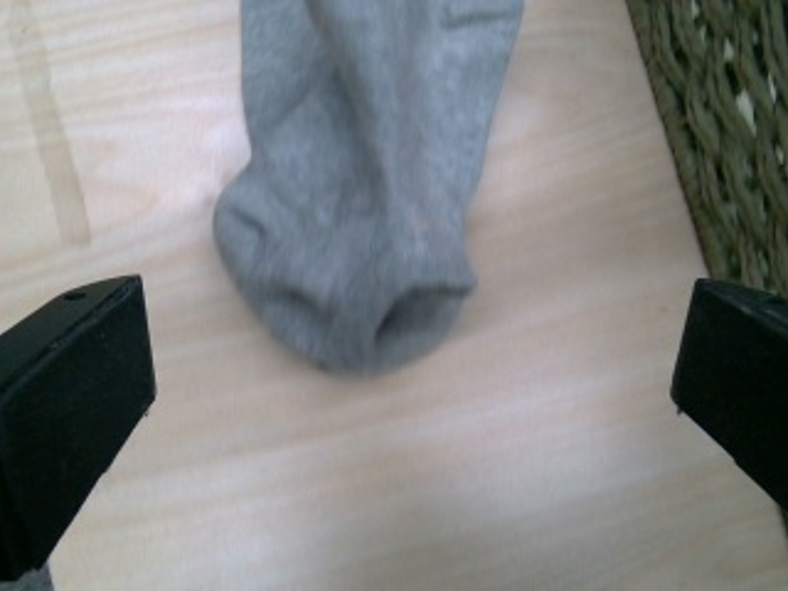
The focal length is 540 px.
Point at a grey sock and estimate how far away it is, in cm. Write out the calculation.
Pixel: (360, 185)
Edge pixels: (248, 163), (473, 192)
Apparent size = √((473 − 248)² + (192 − 163)²) = 227 px
Physical size ≈ 7.5 cm
Distance from the camera = focal length × physical size ÷ apparent size = 540 × 7.5 ÷ 227 = 17.8 cm
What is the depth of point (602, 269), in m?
0.180
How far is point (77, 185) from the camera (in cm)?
17.5
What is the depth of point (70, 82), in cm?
17.6
